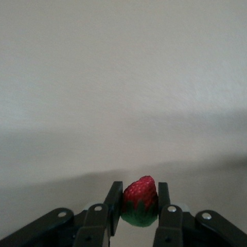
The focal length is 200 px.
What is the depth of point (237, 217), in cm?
25.9
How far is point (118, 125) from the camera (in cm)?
21.9
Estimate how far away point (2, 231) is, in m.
0.195
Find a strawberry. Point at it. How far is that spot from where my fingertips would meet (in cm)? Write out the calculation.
Where the fingertips would meet: pixel (139, 201), depth ≈ 16.4 cm
Strawberry: pixel (139, 200), depth ≈ 13.6 cm
Forward = object depth - fingertip depth = 13.6 - 16.4 = -2.8 cm
Right of the fingertips ≈ 0.1 cm
Down from the fingertips ≈ -1.1 cm
Distance = sqrt(forward^2 + right^2 + down^2) = sqrt((-2.8)^2 + 0.1^2 + (-1.1)^2) = 3.0 cm
